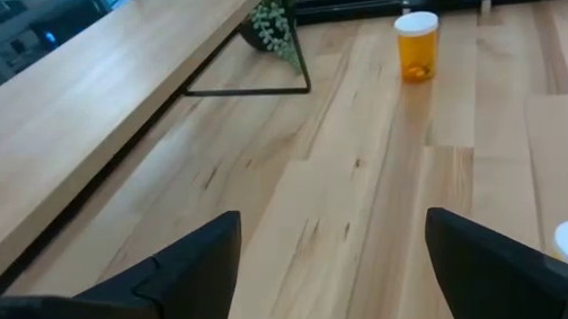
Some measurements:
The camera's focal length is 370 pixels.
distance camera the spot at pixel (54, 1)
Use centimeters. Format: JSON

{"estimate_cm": 299.7}

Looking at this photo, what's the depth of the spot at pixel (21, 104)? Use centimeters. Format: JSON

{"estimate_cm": 29.3}

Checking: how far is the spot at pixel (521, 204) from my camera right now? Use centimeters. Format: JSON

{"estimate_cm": 27.1}

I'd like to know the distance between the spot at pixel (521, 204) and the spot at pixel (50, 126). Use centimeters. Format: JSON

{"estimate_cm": 34.4}

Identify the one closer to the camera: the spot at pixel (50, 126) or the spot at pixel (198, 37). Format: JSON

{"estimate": "spot at pixel (50, 126)"}

